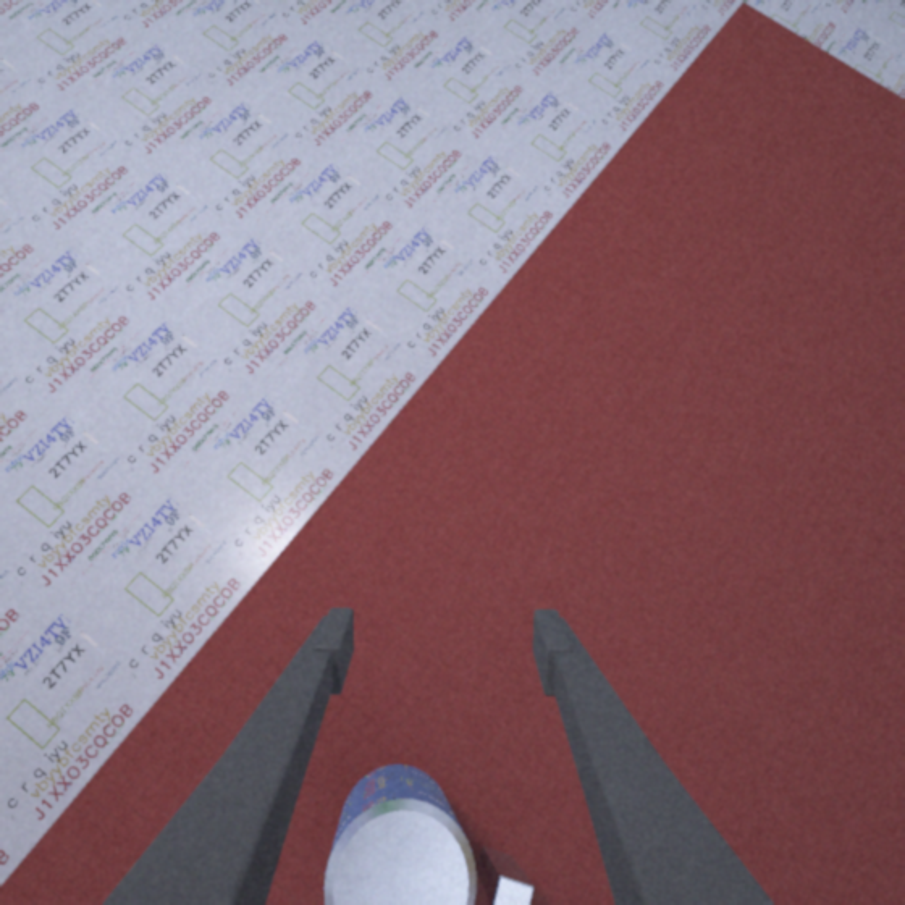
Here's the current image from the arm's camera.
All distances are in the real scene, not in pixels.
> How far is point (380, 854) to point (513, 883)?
0.095 m
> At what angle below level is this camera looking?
71 degrees
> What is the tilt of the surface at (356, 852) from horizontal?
0 degrees
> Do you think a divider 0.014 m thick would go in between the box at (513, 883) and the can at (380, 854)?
Yep
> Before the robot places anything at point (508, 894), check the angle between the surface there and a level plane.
0 degrees
